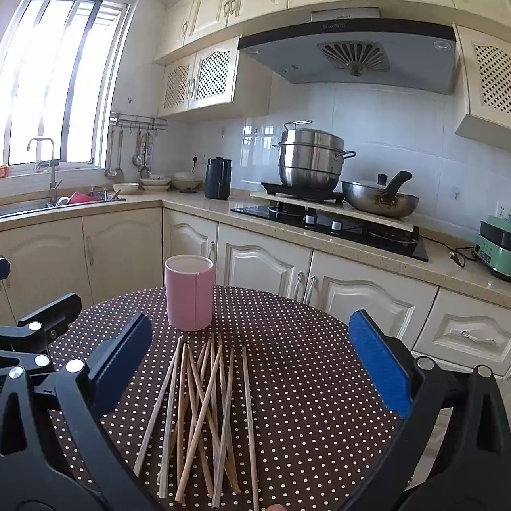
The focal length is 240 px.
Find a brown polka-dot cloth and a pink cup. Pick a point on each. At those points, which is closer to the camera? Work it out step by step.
Brown polka-dot cloth: at (322, 423), depth ≈ 22.3 cm
Pink cup: at (190, 276), depth ≈ 35.6 cm
Compare the depths: 22.3 < 35.6
Answer: brown polka-dot cloth
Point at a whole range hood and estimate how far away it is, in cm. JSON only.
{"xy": [368, 50], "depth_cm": 65.8}
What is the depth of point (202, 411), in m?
0.226
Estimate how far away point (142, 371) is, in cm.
27.7
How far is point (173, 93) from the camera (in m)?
1.382
